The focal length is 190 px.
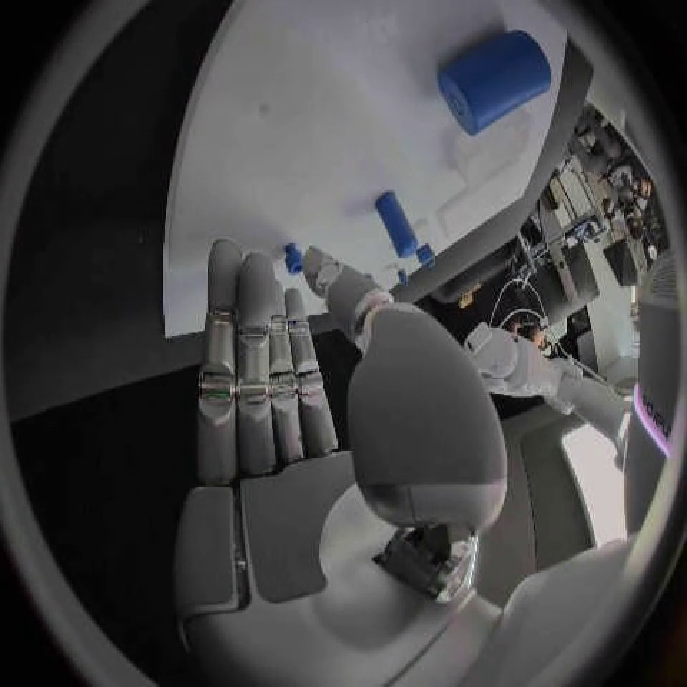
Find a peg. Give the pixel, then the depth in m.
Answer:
(395, 223), 0.116 m

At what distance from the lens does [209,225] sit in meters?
0.086

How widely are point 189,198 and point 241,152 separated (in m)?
0.031

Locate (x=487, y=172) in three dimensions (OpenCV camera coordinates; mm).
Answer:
(155, -143, 137)

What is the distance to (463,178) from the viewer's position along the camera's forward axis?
0.139m

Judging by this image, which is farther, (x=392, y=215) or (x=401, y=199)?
(x=401, y=199)

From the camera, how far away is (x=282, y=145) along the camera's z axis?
2.76 inches

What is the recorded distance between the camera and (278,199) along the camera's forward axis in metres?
0.097

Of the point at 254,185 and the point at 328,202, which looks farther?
the point at 328,202

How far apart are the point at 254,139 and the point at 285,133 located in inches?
0.57

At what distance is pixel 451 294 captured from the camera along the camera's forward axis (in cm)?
132.2

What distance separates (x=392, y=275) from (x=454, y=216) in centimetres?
14.0

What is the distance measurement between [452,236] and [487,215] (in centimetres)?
7.3

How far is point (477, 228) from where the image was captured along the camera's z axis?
11.55 inches

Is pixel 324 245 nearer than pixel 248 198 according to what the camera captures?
No

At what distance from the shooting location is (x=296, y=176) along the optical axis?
8.9 centimetres

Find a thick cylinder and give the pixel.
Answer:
(493, 79)

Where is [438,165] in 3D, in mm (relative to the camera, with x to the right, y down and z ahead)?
(81, -116, 120)

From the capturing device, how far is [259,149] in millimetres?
67
